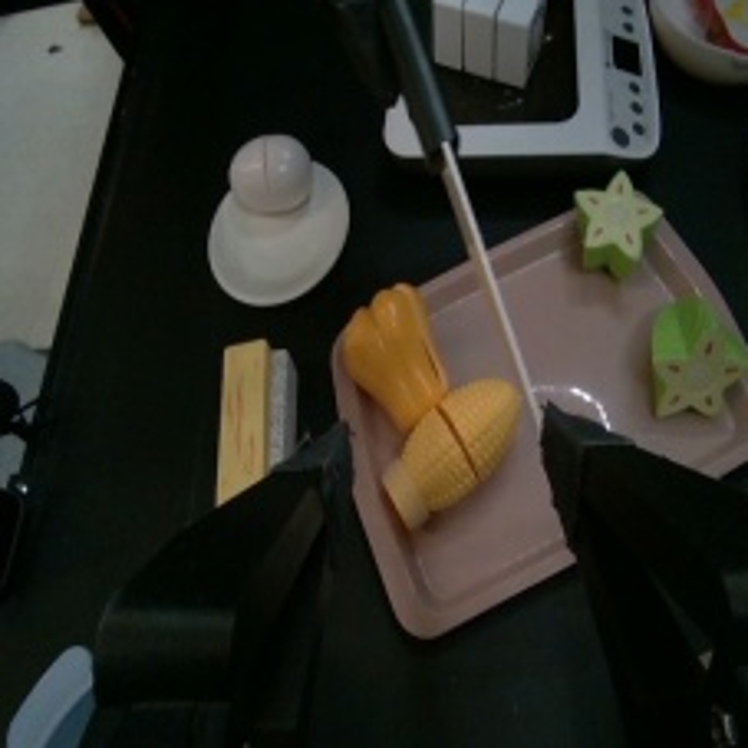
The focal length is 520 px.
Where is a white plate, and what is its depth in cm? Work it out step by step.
Location: (258, 242)
Edges: (212, 267), (346, 214)
Size in pixels = sqrt((346 - 212)^2 + (267 - 214)^2) = 144 px
Actual size ≈ 9.1 cm
Depth = focal length * actual size / size in pixels = 520 * 9.1 / 144 = 32.9 cm
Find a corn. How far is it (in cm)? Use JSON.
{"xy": [456, 453], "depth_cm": 24.5}
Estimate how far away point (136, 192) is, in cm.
38.6
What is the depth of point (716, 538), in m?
0.080
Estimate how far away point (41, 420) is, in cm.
31.5
